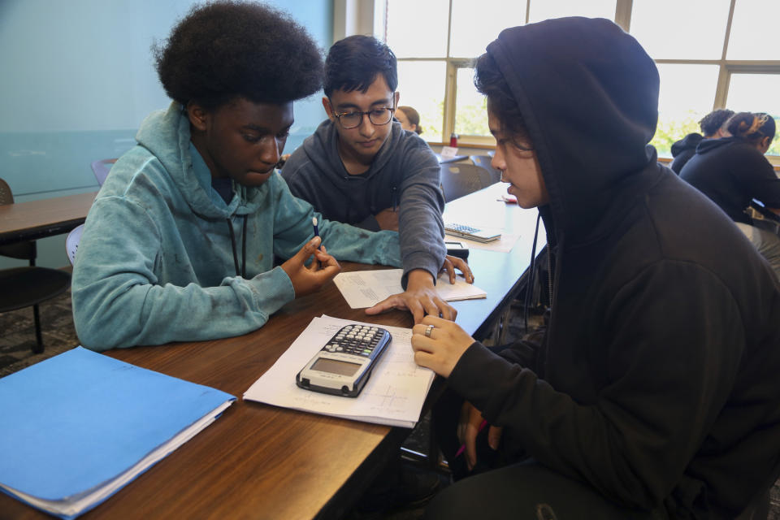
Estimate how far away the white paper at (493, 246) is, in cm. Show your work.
Endpoints: (445, 239), (517, 240)
True size ≈ 26.0 cm
Size in pixels = sqrt((517 - 445)^2 + (240 - 239)^2) = 72 px
Focal length ≈ 490 px
Depth = focal length * true size / size in pixels = 490 * 26.0 / 72 = 176.9 cm
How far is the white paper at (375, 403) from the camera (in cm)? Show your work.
Endpoints: (250, 385), (421, 413)
True size ≈ 26.9 cm
Size in pixels = sqrt((421 - 250)^2 + (413 - 385)^2) = 173 px
Depth = focal length * true size / size in pixels = 490 * 26.9 / 173 = 76.2 cm
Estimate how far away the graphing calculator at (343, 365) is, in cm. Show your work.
Endpoints: (296, 385), (390, 333)
True size ≈ 17.2 cm
Size in pixels = sqrt((390 - 296)^2 + (385 - 333)^2) = 107 px
Depth = focal length * true size / size in pixels = 490 * 17.2 / 107 = 78.8 cm
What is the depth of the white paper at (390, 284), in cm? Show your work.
Endpoints: (343, 297), (480, 288)
True size ≈ 35.5 cm
Size in pixels = sqrt((480 - 343)^2 + (297 - 288)^2) = 137 px
Depth = focal length * true size / size in pixels = 490 * 35.5 / 137 = 127.0 cm
